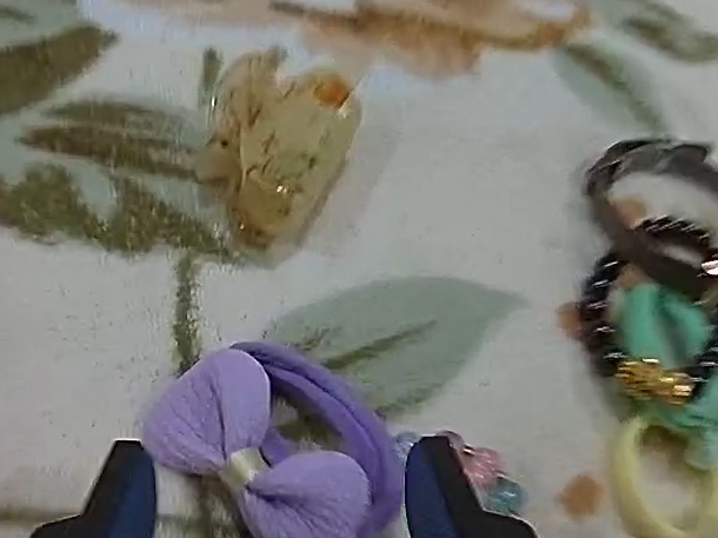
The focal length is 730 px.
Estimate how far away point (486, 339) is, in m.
0.169
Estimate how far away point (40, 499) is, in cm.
13.5
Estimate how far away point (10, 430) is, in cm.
14.1
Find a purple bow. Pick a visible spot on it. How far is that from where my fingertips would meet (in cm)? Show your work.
Where the fingertips would meet: pixel (279, 463), depth: about 13.1 cm
Purple bow: pixel (311, 506), depth: about 13.1 cm
Ahead = object depth - fingertip depth = 13.1 - 13.1 = 0.0 cm
Right of the fingertips: about 0.6 cm
Down from the fingertips: about 0.9 cm
Distance = sqrt(ahead^2 + right^2 + down^2) = sqrt(0.0^2 + 0.6^2 + 0.9^2) = 1.1 cm
